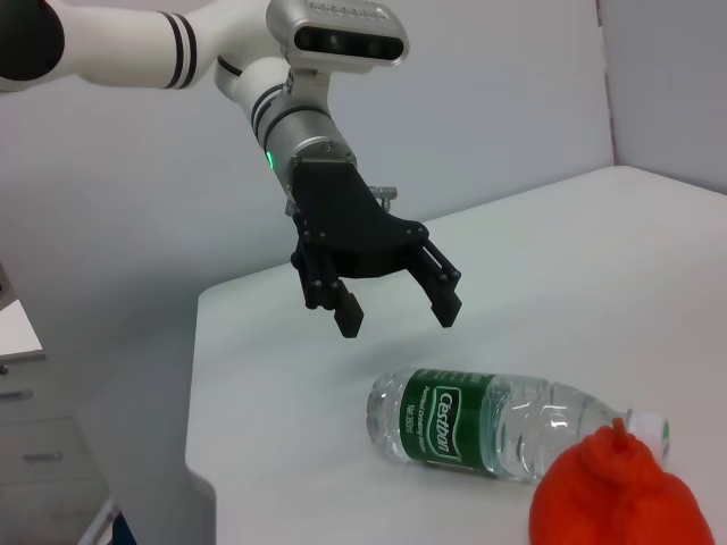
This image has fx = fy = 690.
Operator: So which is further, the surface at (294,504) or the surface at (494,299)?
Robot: The surface at (494,299)
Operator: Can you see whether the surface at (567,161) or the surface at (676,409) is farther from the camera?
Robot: The surface at (567,161)
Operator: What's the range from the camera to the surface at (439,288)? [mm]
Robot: About 433 millimeters
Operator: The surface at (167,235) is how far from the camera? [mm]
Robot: About 874 millimeters
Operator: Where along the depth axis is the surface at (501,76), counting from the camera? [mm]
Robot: About 890 millimeters
